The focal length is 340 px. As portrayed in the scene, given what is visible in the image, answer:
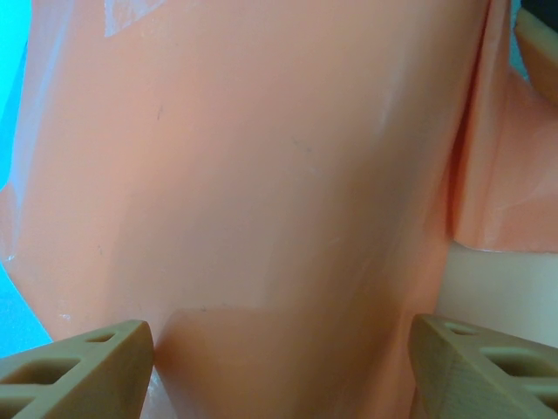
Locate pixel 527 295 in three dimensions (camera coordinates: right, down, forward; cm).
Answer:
(7.8, 2.7, 10.5)

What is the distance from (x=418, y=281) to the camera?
9.3cm

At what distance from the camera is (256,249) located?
0.084 m

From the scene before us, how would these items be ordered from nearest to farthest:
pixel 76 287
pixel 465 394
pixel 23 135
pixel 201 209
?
1. pixel 465 394
2. pixel 201 209
3. pixel 76 287
4. pixel 23 135

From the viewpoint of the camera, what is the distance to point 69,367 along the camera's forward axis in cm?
7.2

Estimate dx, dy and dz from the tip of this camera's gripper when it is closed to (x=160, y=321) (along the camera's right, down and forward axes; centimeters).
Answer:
(-3.3, -0.2, 0.3)

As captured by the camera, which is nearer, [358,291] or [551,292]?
[358,291]

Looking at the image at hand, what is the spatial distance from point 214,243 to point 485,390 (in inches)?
2.61

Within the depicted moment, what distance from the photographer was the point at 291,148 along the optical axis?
83 mm

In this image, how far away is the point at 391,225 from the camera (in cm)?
8.1

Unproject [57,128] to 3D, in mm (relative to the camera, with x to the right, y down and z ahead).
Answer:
(-90, -32, 138)

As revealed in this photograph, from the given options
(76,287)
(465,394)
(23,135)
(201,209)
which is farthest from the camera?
(23,135)

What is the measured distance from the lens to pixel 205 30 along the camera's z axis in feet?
0.330

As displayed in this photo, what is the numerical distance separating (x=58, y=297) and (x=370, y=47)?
13.4 cm

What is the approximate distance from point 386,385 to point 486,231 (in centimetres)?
5.7

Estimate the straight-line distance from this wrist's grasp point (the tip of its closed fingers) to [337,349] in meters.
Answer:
0.019

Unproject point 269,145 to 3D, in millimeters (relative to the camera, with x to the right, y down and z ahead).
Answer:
(-1, -16, 86)

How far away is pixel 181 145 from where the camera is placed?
0.331 ft

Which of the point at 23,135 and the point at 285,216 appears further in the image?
the point at 23,135

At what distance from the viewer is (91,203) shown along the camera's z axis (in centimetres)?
12.1

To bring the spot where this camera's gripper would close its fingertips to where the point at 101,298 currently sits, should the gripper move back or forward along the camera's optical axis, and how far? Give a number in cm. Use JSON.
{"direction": "forward", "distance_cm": 1.8}

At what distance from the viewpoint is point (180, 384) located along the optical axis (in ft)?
0.297

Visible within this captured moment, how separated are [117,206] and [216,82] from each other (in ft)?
0.175

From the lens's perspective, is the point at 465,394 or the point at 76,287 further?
the point at 76,287

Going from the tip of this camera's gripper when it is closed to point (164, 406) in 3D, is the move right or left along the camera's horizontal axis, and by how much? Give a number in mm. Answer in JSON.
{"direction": "left", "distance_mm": 32}

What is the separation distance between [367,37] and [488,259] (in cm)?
8.2

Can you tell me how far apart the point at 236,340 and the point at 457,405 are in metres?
0.050
